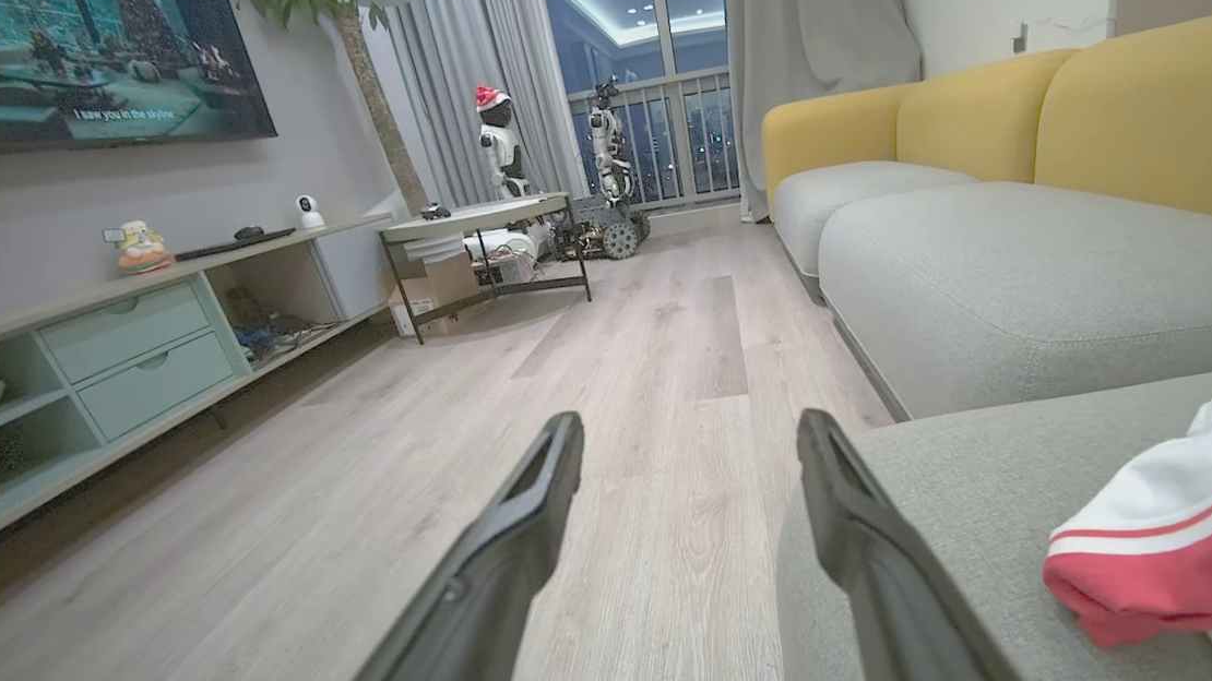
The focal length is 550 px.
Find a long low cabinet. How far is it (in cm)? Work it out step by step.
Location: (130, 351)
Edges: (132, 278), (206, 407)
Size in the image = √((206 − 132)² + (407 − 278)²) = 149 px
Actual size ≈ 36.6 cm
Distance from the camera = focal length × actual size ÷ size in the image = 550 × 36.6 ÷ 149 = 135.1 cm
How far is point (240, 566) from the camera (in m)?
1.01
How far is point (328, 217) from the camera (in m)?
2.39
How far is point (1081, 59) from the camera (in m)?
1.29
